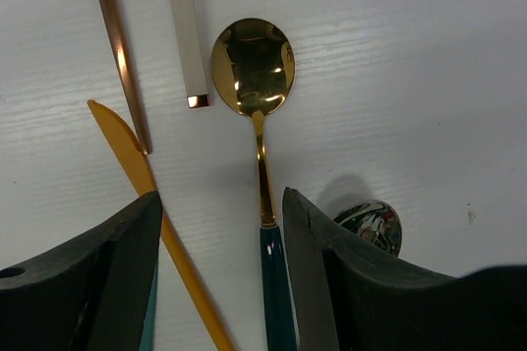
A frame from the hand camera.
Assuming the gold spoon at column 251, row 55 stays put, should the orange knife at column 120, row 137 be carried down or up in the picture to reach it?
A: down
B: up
B
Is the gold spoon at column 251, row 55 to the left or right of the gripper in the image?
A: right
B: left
A
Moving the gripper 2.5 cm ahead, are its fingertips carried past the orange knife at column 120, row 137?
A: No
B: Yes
A
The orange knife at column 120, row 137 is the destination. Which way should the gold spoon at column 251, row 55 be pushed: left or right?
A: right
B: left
B
